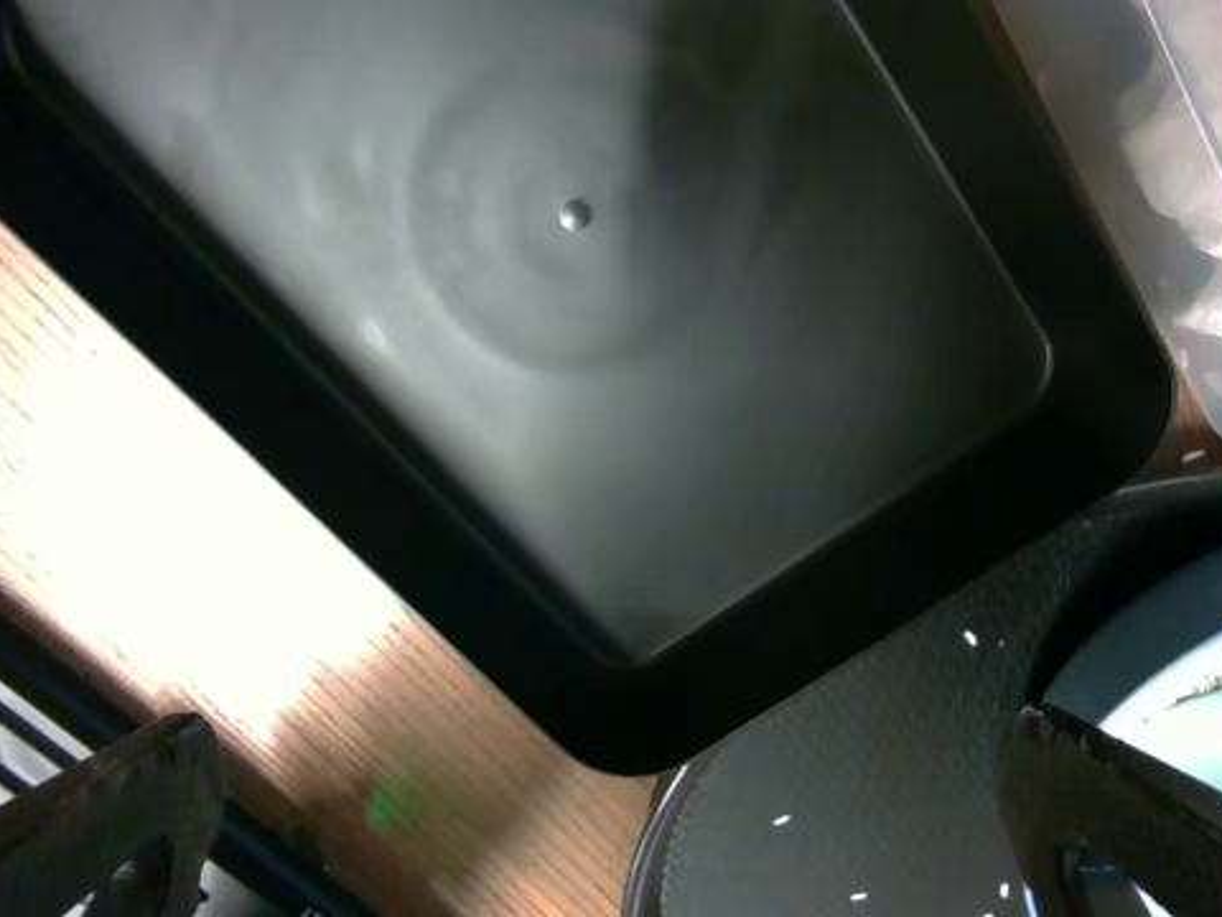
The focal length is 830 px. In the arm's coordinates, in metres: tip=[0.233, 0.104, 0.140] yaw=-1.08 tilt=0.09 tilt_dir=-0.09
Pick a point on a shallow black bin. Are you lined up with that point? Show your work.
Shallow black bin: pixel (553, 304)
Spot straight below the gripper: (582, 380)
Gap right in the image: about -0.007 m
Gap up in the image: about 0.022 m
Image right, in the arm's axes = (cos(yaw), sin(yaw)) = (cos(-1.08), sin(-1.08)) = (0.471, -0.882)
Image up, in the arm's axes = (-sin(yaw), cos(yaw)) = (0.882, 0.471)
Move = gap right * image right + gap up * image up = -0.007 * (0.471, -0.882) + 0.022 * (0.882, 0.471) = (0.016, 0.017) m
New position = tip + move = (0.233, 0.104) + (0.016, 0.017) = (0.249, 0.121) m
Length of the move = sqrt(0.016^2 + 0.017^2) = 0.023 m
Lined up (within 0.02 m)? 0.023 >= 0.02, so no
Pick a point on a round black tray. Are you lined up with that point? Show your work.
Round black tray: pixel (861, 790)
Spot straight below the gripper: (582, 380)
Gap right in the image: about 0.100 m
Gap up in the image: about -0.151 m
Image right, in the arm's axes = (cos(yaw), sin(yaw)) = (cos(-1.08), sin(-1.08)) = (0.471, -0.882)
Image up, in the arm's axes = (-sin(yaw), cos(yaw)) = (0.882, 0.471)
Move = gap right * image right + gap up * image up = 0.100 * (0.471, -0.882) + (-0.151) * (0.882, 0.471) = (-0.086, -0.159) m
New position = tip + move = (0.233, 0.104) + (-0.086, -0.159) = (0.147, -0.055) m
Length of the move = sqrt((-0.086)^2 + (-0.159)^2) = 0.181 m
Lined up (within 0.02 m)? 0.181 >= 0.02, so no
